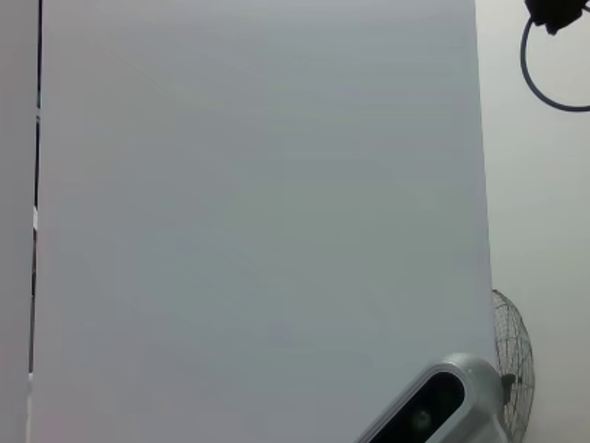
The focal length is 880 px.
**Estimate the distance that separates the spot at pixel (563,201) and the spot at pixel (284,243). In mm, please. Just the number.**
2017

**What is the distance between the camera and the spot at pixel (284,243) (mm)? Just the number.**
774

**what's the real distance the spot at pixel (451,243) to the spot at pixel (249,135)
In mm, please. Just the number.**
202

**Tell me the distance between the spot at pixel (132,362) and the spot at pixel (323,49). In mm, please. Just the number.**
326

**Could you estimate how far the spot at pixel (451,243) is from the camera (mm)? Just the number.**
756

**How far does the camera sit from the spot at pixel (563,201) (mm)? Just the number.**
2627

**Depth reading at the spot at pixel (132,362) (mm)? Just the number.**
779

